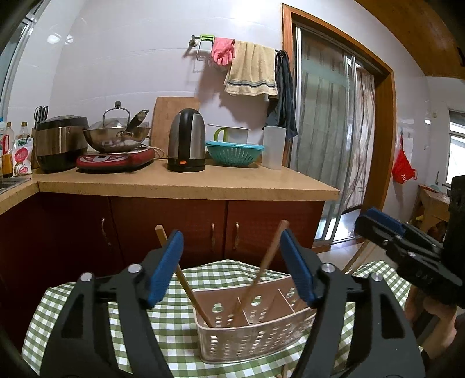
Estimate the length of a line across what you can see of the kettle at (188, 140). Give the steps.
True size ≈ 13.7 cm
Edges: (168, 139), (205, 141)
Apparent size = sqrt((205 - 168)^2 + (141 - 139)^2) = 37 px
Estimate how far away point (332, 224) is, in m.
1.59
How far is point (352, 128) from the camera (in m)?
1.30
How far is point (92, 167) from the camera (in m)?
0.50
